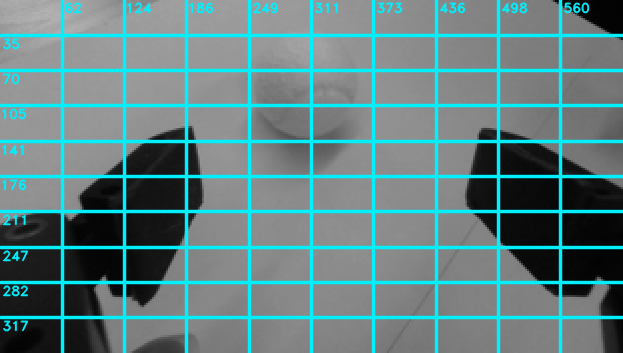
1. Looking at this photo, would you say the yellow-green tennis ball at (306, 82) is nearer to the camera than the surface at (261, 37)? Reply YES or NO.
YES
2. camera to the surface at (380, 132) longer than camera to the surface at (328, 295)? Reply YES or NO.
YES
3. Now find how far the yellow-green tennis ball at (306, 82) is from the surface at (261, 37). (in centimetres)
11.8 cm
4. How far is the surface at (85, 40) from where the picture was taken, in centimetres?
24.3 cm
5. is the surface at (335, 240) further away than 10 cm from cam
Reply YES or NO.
YES
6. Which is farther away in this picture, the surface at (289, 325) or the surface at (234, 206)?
The surface at (234, 206)
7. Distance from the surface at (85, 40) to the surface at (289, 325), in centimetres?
24.7 cm
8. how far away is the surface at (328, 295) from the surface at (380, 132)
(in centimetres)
12.2 cm
